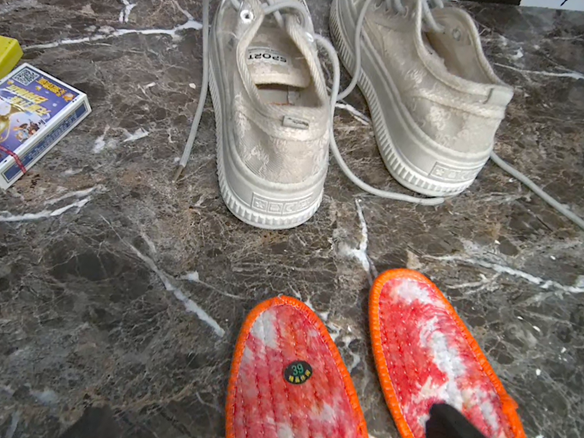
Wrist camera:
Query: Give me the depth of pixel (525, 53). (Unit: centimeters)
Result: 45.8 cm
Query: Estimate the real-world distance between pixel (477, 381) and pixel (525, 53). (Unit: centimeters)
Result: 39.4 cm
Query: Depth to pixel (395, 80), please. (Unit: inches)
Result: 11.9 in
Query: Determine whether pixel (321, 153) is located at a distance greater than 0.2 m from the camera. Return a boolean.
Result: true
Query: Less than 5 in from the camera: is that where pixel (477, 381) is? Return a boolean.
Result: false
